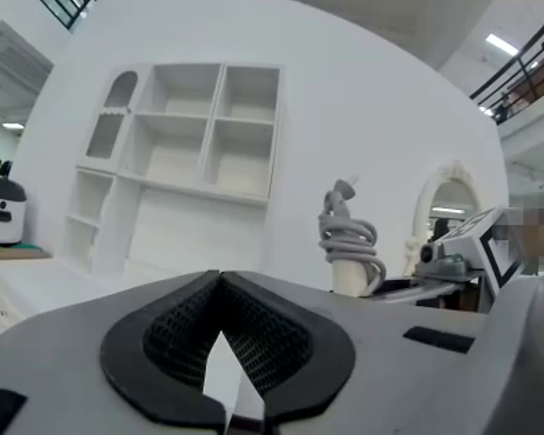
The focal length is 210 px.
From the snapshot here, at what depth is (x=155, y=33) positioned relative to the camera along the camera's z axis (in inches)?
39.76

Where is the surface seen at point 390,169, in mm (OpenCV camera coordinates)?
(634, -226, 1064)

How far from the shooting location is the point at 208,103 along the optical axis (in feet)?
3.277

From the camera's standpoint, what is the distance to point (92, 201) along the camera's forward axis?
85.8 cm

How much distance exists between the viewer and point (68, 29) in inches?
36.45

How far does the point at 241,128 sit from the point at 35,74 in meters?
2.982

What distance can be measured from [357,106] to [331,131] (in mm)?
242

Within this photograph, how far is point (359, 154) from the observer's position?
3.454 ft

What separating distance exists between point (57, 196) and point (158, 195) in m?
0.799

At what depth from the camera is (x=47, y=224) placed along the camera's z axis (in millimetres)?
883

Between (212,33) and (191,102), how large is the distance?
2.028ft

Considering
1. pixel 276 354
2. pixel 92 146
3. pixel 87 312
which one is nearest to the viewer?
pixel 87 312

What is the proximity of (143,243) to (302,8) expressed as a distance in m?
1.946

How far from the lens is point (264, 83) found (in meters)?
0.902

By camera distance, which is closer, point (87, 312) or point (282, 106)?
point (87, 312)

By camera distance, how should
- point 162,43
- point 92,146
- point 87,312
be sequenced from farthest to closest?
1. point 162,43
2. point 92,146
3. point 87,312

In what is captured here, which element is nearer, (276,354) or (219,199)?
(276,354)

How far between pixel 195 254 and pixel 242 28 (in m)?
1.497

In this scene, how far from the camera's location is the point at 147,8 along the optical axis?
3.353 ft

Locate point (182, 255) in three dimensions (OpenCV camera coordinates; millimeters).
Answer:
(-428, 203, 964)

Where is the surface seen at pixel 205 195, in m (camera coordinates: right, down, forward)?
(-0.289, -0.092, 0.876)

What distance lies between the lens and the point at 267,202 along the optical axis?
761 millimetres

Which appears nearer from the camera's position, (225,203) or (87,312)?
(87,312)
